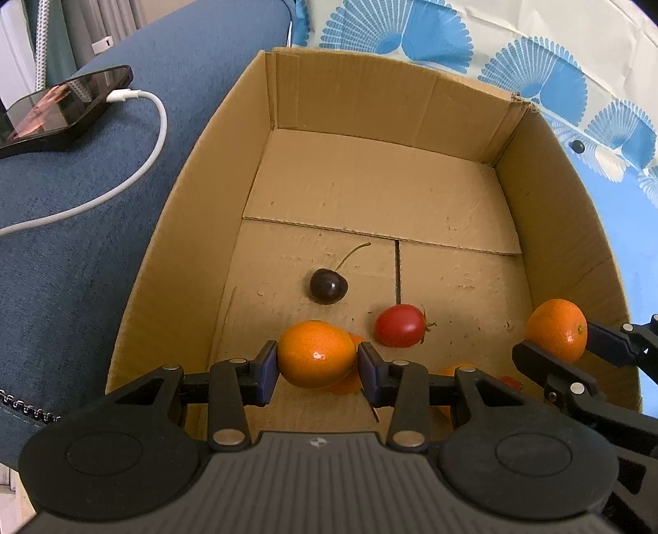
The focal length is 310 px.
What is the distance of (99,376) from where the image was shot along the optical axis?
0.130 m

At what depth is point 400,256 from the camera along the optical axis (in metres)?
0.250

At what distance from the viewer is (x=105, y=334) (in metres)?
0.137

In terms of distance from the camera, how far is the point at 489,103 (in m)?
0.239

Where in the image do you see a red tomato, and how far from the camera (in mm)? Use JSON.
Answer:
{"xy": [400, 325], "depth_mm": 196}

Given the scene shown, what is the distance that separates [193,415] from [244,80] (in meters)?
0.242

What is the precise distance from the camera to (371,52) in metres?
0.435

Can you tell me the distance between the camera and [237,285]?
0.228 m

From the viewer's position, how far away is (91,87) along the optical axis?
5.09 inches

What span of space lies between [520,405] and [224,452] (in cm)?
7.8

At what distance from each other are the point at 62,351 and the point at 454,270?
284 mm

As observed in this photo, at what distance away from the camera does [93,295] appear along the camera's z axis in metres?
0.131

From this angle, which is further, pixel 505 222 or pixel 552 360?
pixel 505 222

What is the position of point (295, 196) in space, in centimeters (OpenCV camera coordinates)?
(-2.3, -7.0, 26.9)

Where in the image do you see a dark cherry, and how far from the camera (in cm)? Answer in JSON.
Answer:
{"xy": [328, 286], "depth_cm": 21.3}

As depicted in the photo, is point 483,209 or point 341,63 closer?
point 341,63

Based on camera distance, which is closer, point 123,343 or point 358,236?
point 123,343

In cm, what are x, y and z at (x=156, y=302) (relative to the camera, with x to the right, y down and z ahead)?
(-7.8, 1.3, 13.0)

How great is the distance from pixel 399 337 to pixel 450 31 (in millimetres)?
528
